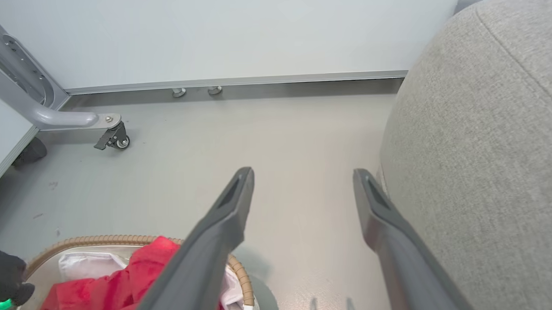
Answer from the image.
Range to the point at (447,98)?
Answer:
Approximately 18.7 centimeters.
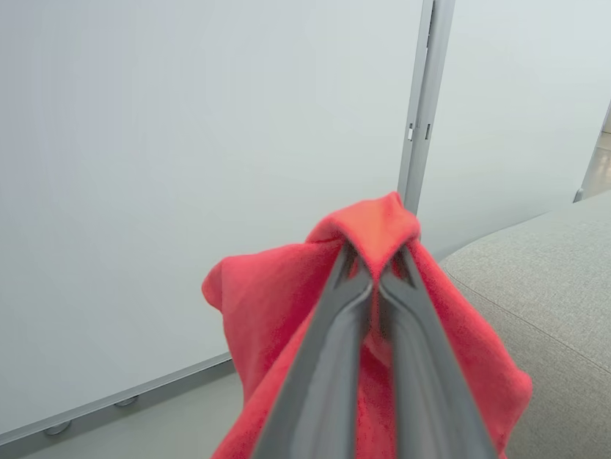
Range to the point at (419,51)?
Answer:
Approximately 65.1 centimeters.
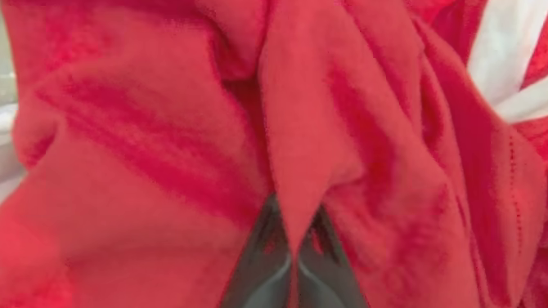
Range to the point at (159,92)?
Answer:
Approximately 9.1 centimeters.
